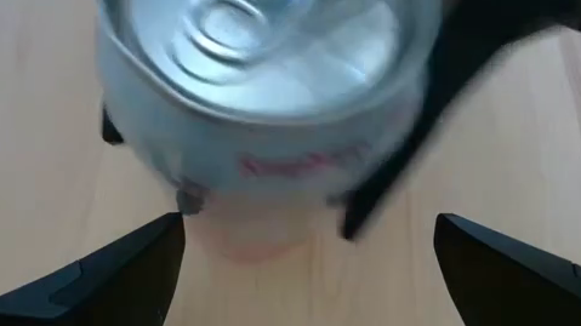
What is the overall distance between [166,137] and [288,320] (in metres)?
0.106

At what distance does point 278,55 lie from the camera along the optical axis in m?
0.083

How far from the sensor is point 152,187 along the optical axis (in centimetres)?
17.3

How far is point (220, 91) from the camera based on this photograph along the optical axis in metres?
0.079

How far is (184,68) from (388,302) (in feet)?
0.440

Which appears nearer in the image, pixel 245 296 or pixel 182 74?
pixel 182 74

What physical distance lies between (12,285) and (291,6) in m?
0.155

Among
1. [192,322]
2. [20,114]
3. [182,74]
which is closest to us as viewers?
[182,74]

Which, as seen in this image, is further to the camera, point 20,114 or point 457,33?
point 20,114

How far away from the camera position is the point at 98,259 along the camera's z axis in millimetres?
74

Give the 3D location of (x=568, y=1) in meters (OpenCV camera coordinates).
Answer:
(0.059, -0.034, 0.085)

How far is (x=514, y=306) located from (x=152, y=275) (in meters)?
0.074

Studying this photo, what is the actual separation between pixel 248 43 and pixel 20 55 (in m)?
0.165

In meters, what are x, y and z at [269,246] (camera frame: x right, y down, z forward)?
(-0.009, 0.036, 0.170)

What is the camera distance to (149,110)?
0.273ft

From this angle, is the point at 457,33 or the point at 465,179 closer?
the point at 457,33

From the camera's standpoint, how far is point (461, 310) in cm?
9.6

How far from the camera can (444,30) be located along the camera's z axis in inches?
3.76

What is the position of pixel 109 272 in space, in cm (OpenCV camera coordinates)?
(-3.2, 2.0, 6.9)

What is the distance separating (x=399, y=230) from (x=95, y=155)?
143mm

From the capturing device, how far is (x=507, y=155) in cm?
20.0

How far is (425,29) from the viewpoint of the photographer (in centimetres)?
9.3

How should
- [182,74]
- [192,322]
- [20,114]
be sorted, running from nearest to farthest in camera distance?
[182,74], [192,322], [20,114]
